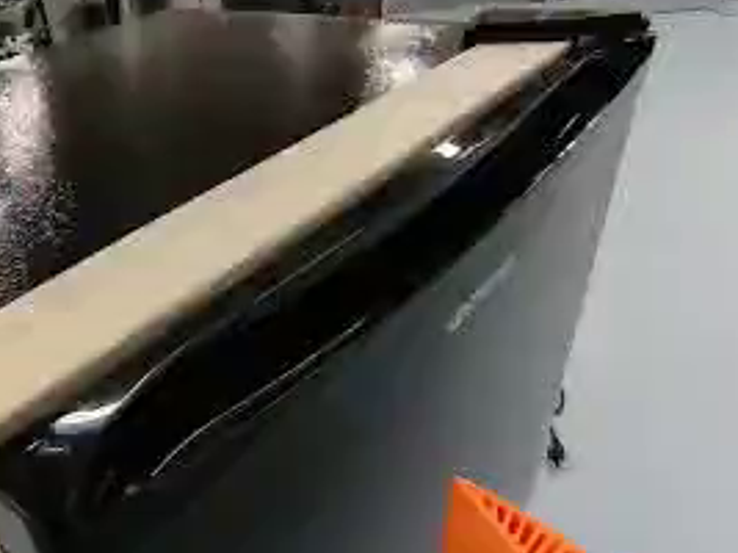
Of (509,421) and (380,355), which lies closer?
(380,355)

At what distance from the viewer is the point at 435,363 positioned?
1.031ft

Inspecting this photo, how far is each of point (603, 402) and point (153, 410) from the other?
51.69 inches

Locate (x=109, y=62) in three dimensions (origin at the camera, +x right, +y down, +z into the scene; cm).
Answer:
(-19.3, -16.2, 48.1)

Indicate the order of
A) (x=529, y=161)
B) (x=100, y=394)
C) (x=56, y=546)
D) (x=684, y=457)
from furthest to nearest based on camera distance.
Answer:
(x=684, y=457)
(x=529, y=161)
(x=100, y=394)
(x=56, y=546)

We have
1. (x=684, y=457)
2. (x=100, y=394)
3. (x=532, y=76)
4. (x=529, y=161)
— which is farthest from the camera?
(x=684, y=457)

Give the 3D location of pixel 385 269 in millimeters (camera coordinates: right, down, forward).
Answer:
(5, -2, 262)

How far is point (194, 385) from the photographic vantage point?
190 millimetres

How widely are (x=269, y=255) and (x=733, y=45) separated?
3.715 meters

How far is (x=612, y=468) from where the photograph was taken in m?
1.226

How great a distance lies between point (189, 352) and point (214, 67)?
1.030ft

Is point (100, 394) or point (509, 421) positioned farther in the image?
point (509, 421)

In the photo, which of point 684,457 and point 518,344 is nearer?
point 518,344

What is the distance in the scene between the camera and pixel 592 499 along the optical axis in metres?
1.162

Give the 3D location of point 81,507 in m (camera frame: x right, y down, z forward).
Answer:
(-0.071, 0.059, 0.151)

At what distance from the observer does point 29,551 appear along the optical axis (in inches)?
5.94

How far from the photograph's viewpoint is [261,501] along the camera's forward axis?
220 millimetres

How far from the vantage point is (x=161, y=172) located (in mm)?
300

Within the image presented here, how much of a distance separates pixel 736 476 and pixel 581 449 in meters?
0.229

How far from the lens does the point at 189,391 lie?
0.188 m

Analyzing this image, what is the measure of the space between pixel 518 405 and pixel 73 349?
35.5 cm

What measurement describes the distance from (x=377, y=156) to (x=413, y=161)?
0.016m

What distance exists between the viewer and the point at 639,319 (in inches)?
64.12
